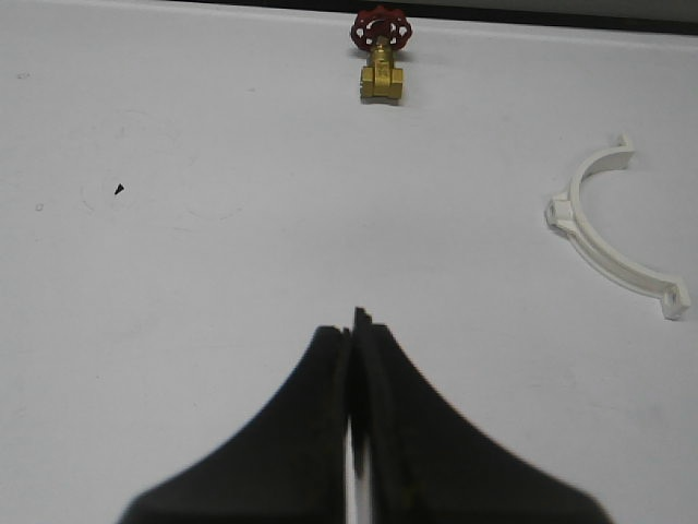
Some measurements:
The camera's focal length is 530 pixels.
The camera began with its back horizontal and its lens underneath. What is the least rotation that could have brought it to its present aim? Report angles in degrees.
32

